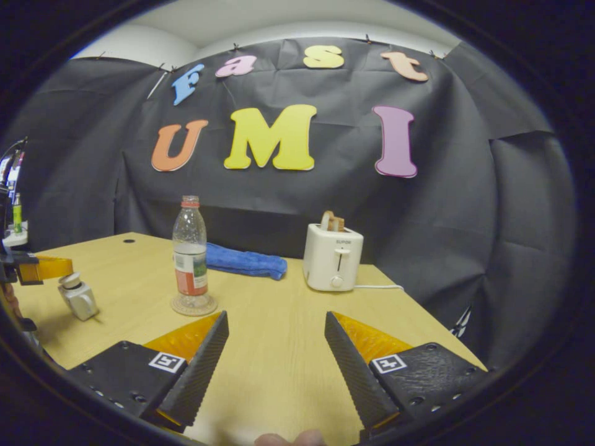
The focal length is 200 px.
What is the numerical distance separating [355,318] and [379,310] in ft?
0.241

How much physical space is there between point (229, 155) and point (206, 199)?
221 millimetres

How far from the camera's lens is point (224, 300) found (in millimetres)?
373

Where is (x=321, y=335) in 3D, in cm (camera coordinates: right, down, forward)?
(4.6, 21.6, 28.6)

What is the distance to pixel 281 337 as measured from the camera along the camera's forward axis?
272 mm

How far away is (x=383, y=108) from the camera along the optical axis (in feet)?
1.917

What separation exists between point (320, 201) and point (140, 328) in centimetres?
62.7

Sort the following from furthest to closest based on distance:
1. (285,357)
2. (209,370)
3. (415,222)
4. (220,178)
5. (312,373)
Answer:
(220,178), (415,222), (285,357), (312,373), (209,370)

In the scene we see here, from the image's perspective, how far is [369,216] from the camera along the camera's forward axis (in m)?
0.641

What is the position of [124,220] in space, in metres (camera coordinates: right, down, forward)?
(-0.956, -0.022, 0.796)

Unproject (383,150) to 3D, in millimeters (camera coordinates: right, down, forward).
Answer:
(302, -280, 596)

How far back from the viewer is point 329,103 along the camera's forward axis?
63.8cm

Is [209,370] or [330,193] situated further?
[330,193]

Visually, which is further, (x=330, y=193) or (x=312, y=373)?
(x=330, y=193)

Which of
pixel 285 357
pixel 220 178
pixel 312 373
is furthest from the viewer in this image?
pixel 220 178

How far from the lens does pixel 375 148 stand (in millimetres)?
602

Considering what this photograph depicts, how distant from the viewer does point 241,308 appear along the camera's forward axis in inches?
13.74

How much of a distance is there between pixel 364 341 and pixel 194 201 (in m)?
0.323

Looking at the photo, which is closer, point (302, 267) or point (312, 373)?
point (312, 373)

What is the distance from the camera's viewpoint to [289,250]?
27.74 inches

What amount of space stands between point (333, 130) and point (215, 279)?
66.9 centimetres

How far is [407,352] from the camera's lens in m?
0.067

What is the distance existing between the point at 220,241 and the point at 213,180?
0.277 metres
